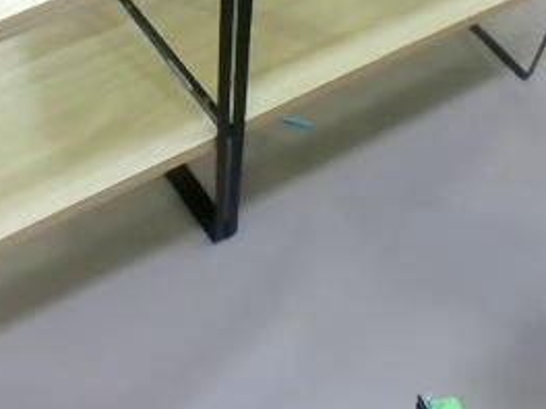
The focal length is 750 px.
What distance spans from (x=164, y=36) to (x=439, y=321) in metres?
0.34

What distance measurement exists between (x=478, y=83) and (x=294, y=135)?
0.23 meters

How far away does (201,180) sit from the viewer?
71.3 cm

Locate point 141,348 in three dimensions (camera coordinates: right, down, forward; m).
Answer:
(-0.110, 0.121, 0.619)

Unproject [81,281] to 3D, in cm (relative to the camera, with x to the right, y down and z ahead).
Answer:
(-16.8, 6.8, 64.4)

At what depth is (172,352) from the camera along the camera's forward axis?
2.035ft

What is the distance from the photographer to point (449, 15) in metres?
0.63

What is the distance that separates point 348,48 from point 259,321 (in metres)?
0.24

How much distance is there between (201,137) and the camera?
1.780ft

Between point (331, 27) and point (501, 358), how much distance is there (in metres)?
0.32

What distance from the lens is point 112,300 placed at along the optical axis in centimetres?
63.8

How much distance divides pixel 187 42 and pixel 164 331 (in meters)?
0.24

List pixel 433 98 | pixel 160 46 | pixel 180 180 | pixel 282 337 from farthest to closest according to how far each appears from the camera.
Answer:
pixel 433 98 > pixel 180 180 > pixel 282 337 > pixel 160 46

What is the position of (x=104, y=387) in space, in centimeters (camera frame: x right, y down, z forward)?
(-13.8, 15.2, 59.8)

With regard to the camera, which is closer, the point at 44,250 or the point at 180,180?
the point at 44,250

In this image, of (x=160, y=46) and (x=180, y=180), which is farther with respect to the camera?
(x=180, y=180)

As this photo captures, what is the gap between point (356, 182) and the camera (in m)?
0.73

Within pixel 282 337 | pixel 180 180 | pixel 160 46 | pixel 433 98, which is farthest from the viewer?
pixel 433 98

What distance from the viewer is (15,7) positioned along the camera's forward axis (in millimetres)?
353

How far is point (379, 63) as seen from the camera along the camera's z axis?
59.9cm

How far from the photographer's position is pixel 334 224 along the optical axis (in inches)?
27.56

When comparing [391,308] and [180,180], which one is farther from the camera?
[180,180]

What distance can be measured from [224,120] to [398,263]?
24.3 cm
